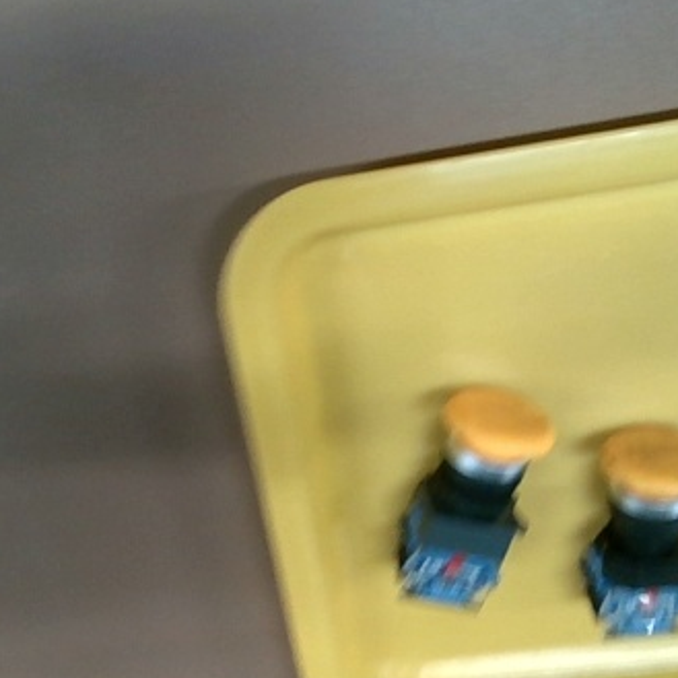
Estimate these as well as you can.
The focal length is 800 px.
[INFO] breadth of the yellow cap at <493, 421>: 4 centimeters
